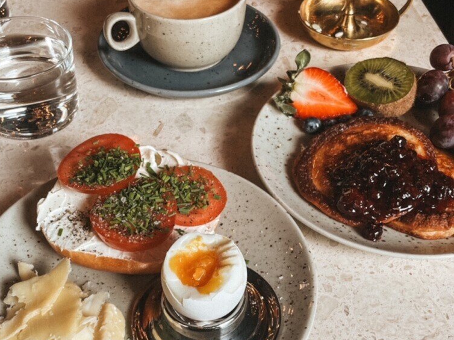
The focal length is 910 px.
Depth-wise, which is further back, the cheese wedge located at (58, 333) or the gray saucer?
The gray saucer.
the depth at the second plate located at (283, 188)?
About 63.6 cm.
How far into the scene is the metal egg holder located at (207, 337), counting from the camera?
About 55.0 cm.
I'd like to know the distance between the coffee cup located at (182, 14) and the metal egg holder located at (207, 337).
About 29.4 cm.
Tell me the distance between the camera and the coffee cup located at (182, 14).
About 72.0 cm.
Estimate the distance that separates the second plate located at (283, 188) and the gray saucer located at (206, 80).
About 13.8 cm.
